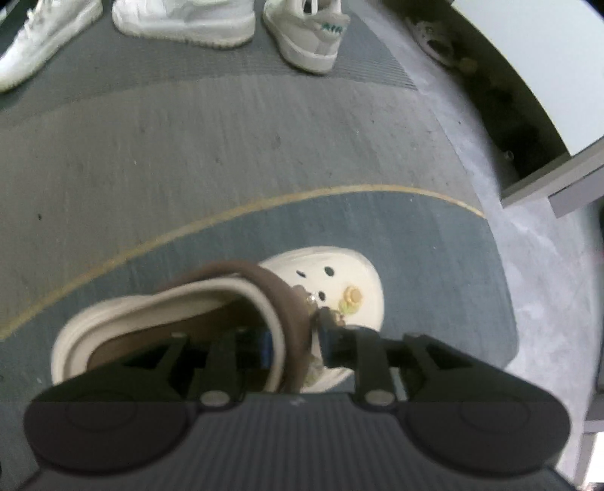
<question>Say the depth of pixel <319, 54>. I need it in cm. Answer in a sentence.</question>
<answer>The estimated depth of pixel <319, 54> from the camera is 30.7 centimeters.</answer>
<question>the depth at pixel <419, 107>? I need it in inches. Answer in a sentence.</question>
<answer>Pixel <419, 107> is at a depth of 15.7 inches.</answer>
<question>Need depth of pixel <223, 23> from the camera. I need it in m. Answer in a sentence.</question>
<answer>The z-distance from the camera to pixel <223, 23> is 0.278 meters.</answer>
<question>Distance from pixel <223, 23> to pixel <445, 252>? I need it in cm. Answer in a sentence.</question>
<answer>The direct distance between pixel <445, 252> and pixel <223, 23> works out to 42.7 centimeters.</answer>
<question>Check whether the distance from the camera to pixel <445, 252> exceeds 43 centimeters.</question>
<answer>No.</answer>
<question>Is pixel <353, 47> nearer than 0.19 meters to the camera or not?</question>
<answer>No.</answer>
